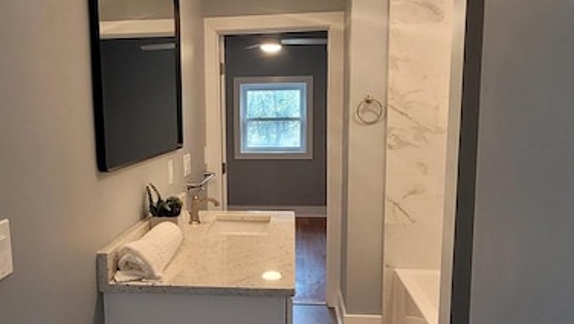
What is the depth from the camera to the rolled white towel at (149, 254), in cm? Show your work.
Opposite edges: (116, 279), (182, 232)
Real span parallel to the image plane ~ 27.1 cm
Apparent span = sqrt((182 - 116)**2 + (279 - 232)**2) = 81 px
Focal length ~ 460 px
Depth = focal length * real span / apparent span = 460 * 27.1 / 81 = 153.9 cm
